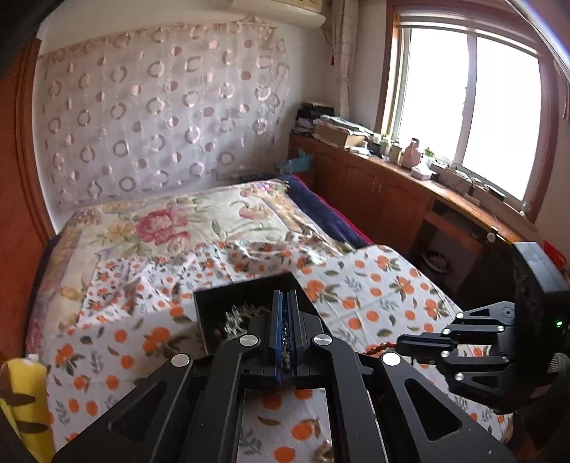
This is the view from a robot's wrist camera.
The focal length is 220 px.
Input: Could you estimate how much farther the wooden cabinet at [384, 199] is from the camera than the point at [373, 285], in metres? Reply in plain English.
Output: Measured from the camera, the wooden cabinet at [384, 199] sits behind the point at [373, 285] by 0.998 metres.
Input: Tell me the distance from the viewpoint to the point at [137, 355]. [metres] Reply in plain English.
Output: Seen from the camera, the point at [137, 355] lies at a depth of 0.202 metres.
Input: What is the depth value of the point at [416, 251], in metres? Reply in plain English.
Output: From the viewpoint of this photo, the point at [416, 251] is 1.327 metres away.
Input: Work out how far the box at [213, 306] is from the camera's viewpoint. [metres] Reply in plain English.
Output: The box at [213, 306] appears at a camera distance of 0.252 metres.
